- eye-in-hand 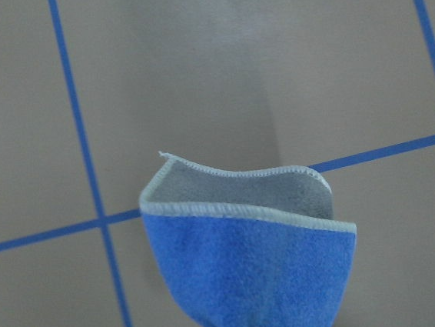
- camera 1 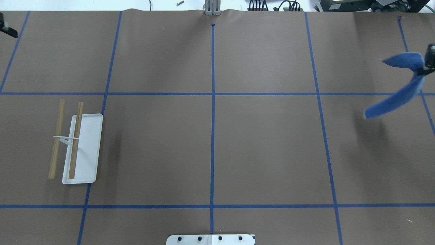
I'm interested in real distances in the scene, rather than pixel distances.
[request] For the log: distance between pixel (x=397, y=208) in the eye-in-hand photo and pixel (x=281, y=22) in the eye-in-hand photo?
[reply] Pixel (x=281, y=22) in the eye-in-hand photo lies at a distance from pixel (x=397, y=208) in the eye-in-hand photo of about 23.5 cm.
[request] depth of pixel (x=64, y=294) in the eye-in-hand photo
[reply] Along the camera's viewing axis, pixel (x=64, y=294) in the eye-in-hand photo is 42.3 cm out.
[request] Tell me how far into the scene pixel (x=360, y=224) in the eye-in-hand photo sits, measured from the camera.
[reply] As far as I can tell, pixel (x=360, y=224) in the eye-in-hand photo is 38.2 cm from the camera.
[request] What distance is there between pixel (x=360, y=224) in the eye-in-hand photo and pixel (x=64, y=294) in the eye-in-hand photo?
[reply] The Euclidean distance from pixel (x=360, y=224) in the eye-in-hand photo to pixel (x=64, y=294) in the eye-in-hand photo measures 35.0 cm.
